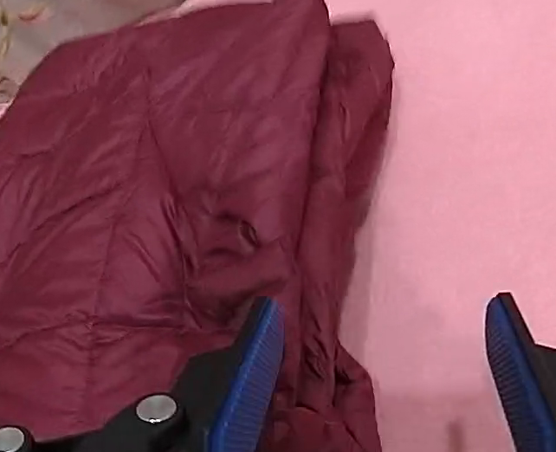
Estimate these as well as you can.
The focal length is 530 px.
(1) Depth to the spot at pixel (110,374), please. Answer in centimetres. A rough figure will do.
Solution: 17
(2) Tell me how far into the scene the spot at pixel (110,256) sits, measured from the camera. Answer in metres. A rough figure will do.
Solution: 0.19
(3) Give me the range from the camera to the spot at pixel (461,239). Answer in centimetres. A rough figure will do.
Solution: 22
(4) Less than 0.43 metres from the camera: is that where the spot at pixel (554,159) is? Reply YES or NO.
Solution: YES
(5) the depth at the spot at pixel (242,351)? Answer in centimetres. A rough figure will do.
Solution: 10
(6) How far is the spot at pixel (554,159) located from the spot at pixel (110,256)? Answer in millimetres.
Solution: 190
